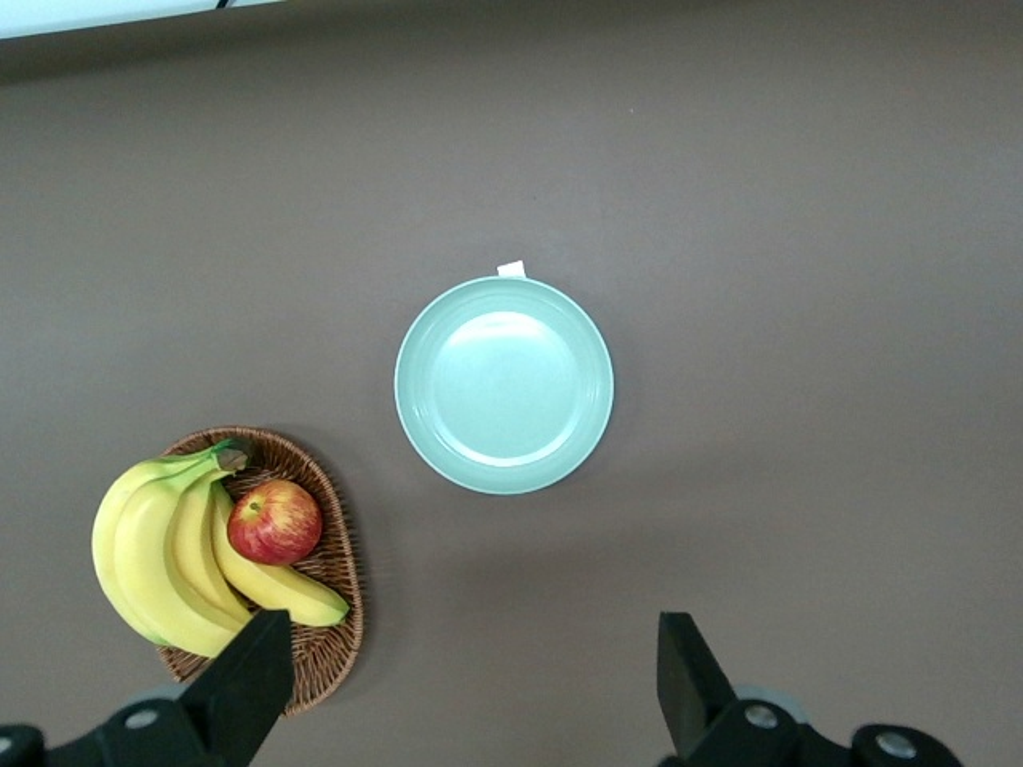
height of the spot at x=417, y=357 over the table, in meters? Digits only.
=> 0.017
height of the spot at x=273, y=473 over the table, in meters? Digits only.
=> 0.019
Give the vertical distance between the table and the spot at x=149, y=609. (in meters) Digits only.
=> 0.108
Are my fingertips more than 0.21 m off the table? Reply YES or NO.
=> YES
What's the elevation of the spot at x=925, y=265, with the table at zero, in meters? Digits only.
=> 0.000
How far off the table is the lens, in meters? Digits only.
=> 0.582
